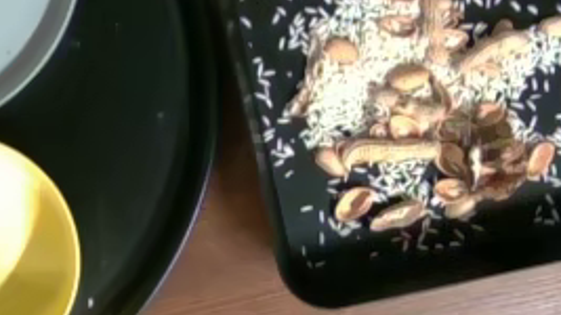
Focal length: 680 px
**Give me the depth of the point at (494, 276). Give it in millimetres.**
Approximately 350mm.

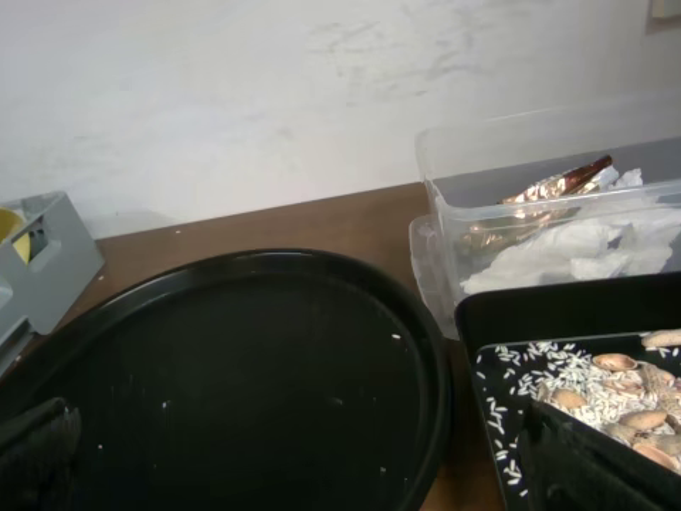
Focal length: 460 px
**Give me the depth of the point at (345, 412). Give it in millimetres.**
Approximately 305mm.

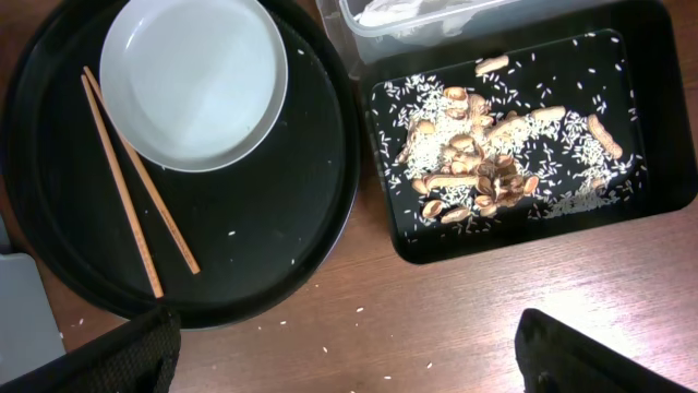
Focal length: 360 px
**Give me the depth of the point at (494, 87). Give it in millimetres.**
Approximately 346mm.

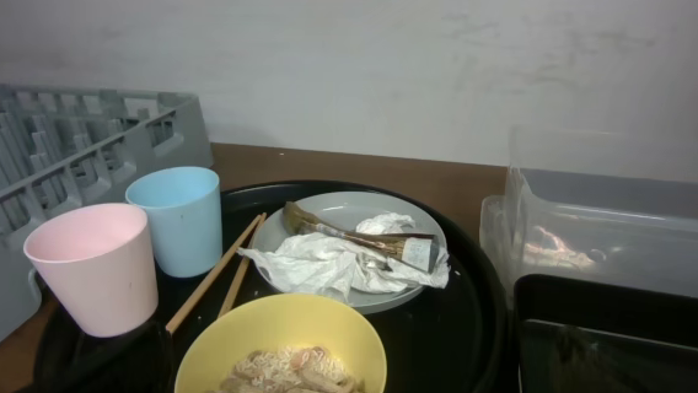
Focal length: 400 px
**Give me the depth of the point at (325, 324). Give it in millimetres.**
Approximately 284mm.

